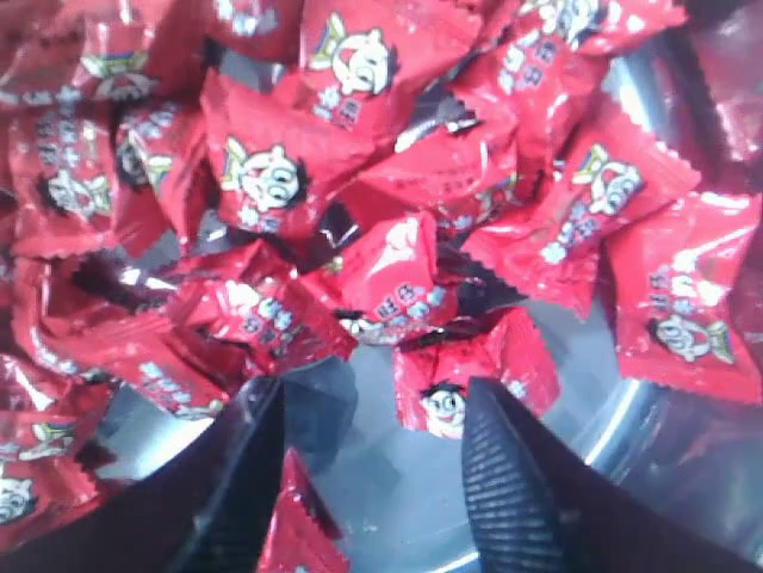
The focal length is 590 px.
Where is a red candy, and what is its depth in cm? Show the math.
Position in the image: (676, 262)
Opposite edges: (684, 198), (684, 389)
Size in the image = 389 - 198 = 191 px
Physical size ≈ 4.2 cm
Depth = focal length * physical size / size in the image = 590 * 4.2 / 191 = 13.0 cm
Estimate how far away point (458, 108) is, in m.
0.116
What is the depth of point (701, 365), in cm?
12.4
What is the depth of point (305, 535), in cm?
14.7
